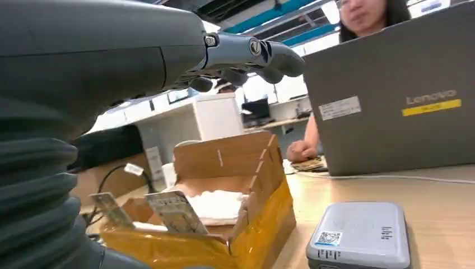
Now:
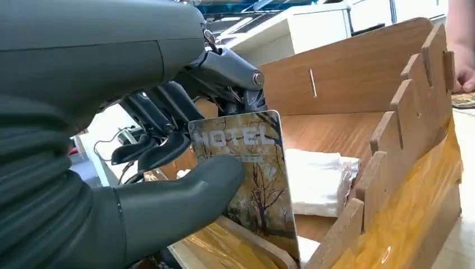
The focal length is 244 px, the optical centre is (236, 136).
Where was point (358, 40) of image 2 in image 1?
[239, 136]
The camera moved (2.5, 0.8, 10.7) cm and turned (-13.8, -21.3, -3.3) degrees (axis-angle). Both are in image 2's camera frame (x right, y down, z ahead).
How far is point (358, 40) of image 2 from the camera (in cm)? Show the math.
In image 1: (239, 136)
Lens distortion: small
Corrected for the turn = (239, 136) rotated by (13.8, 21.3, 3.3) degrees = (339, 76)
Shift in y = 76 - 40 = 36 px
Pixels from centre = 76 - 136 = -60 px
Depth = (focal length × move down - pixels from centre × move ahead) / shift = (244 × 0.8 - (-60) × 10.7) / 36 = (195.2 - (-642)) / 36 = 837.2 / 36 = 23.3 cm
